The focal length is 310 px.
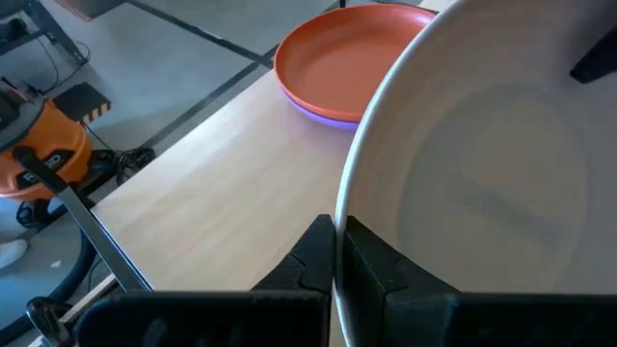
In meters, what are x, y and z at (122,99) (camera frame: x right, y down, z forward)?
(-1.235, -0.503, 2.038)

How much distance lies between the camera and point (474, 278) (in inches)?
5.18

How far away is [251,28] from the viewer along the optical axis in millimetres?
2378

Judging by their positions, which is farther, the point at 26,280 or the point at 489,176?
the point at 26,280

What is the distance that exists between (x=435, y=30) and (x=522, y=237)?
0.326 feet

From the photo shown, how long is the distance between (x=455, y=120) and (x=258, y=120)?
24.2 cm

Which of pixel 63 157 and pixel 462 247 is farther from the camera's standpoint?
pixel 63 157

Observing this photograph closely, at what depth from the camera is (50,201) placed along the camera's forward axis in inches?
59.41

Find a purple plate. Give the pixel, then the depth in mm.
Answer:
(333,123), 290 mm

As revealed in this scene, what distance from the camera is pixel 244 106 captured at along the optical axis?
353mm

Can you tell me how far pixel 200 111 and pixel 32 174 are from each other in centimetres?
85.9

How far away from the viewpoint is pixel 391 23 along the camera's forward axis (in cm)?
37.2

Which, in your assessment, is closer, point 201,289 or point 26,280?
point 201,289

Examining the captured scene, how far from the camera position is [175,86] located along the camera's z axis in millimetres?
2057

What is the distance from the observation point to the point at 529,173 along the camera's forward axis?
5.38 inches

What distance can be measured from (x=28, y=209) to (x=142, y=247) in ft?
5.54

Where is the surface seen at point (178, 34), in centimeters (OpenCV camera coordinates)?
(-104.1, -112.2, 244.8)

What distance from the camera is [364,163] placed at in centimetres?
10.8
